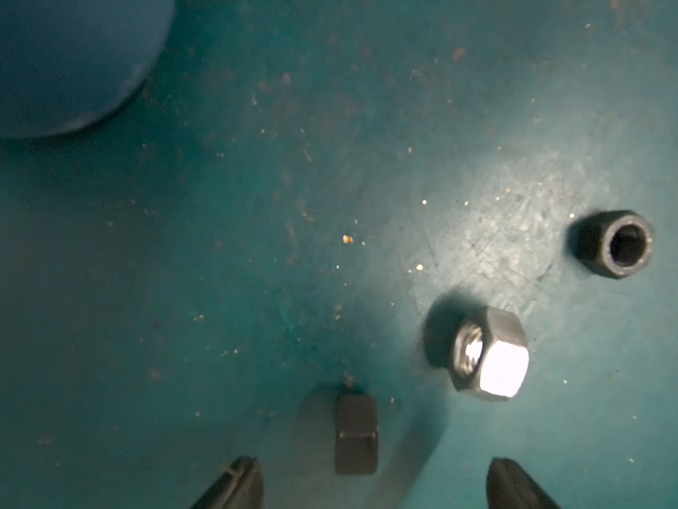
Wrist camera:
Q: Were the photo printed and hung upside down on a wall, which of the black nut located at (356, 436) or the silver nut located at (489, 354) would be seen nearer the ceiling?
A: the silver nut B: the black nut
A: B: the black nut
Q: Which side of the black nut located at (356, 436) needs a block so the silver nut located at (489, 354) can't slide sideways into it, right or left, from the camera's view?
A: left B: right
A: B: right
Q: Panning which way, right or left, would be sensible if you want the silver nut located at (489, 354) centred in the shot?
A: right B: left
A: A: right
